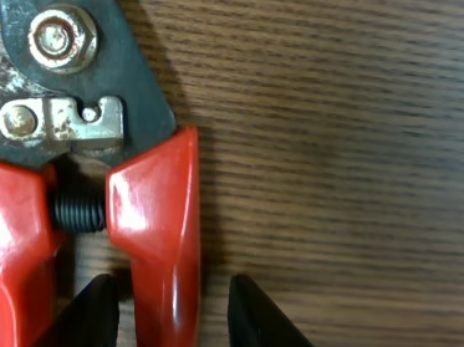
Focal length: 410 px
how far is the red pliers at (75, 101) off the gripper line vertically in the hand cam Up: 4.7 cm
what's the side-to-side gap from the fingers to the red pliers Left: 1.8 cm
